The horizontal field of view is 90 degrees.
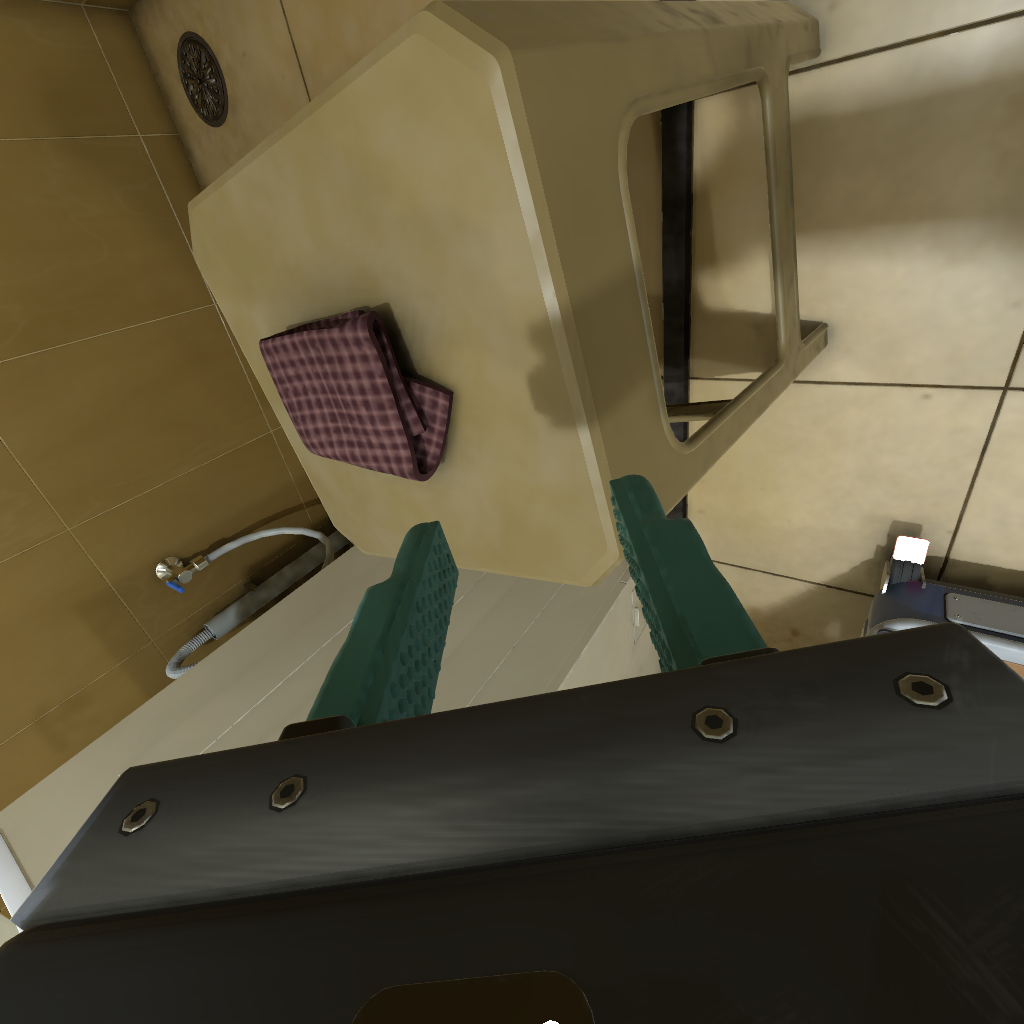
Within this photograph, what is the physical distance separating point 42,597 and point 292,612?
1.752ft

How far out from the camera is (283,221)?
289mm

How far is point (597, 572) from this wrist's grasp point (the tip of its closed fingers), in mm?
157

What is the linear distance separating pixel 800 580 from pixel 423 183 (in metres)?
0.781

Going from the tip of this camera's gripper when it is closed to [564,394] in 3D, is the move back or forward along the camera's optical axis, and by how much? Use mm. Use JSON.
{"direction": "forward", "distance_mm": 94}

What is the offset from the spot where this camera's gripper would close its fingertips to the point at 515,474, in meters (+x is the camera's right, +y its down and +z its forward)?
(-0.003, -0.026, 0.141)

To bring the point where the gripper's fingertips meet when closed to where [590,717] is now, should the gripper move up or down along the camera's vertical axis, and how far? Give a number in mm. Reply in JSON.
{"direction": "down", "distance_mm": 19}

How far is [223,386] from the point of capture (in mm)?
1175

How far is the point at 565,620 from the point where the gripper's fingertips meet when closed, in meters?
0.609

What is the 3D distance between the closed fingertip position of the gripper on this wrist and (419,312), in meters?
0.169

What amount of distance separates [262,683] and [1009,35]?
1043 millimetres

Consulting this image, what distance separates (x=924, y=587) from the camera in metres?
0.605

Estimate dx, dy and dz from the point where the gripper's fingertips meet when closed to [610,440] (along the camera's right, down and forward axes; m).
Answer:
(0.045, -0.042, 0.111)

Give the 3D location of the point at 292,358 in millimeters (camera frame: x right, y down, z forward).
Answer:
(-127, -89, 297)

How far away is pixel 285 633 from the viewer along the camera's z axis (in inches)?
32.14

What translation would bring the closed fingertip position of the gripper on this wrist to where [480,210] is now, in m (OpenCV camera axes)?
(-0.019, -0.135, 0.068)

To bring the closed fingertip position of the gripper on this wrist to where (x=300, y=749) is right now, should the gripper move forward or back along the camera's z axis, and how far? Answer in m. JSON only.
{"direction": "back", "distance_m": 0.085}

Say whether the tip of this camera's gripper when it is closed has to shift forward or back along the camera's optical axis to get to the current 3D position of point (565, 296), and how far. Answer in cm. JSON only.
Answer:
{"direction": "forward", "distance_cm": 7.5}

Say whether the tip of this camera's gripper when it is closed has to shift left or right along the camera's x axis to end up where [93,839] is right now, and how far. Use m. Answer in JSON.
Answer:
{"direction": "left", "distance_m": 0.057}

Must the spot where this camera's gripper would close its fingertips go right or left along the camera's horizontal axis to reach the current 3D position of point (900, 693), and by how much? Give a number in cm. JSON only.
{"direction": "right", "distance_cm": 3.4}
